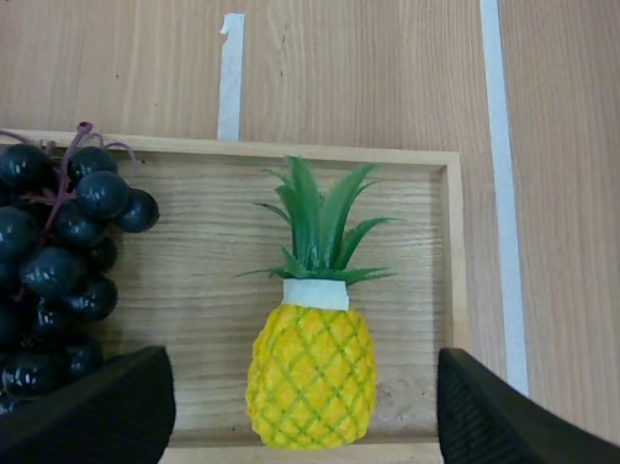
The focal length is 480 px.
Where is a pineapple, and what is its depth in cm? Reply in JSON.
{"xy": [311, 379], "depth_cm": 19.3}
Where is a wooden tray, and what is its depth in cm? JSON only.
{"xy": [185, 300], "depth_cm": 24.7}
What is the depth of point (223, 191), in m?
0.260
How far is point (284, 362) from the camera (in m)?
0.195
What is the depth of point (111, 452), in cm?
8.8
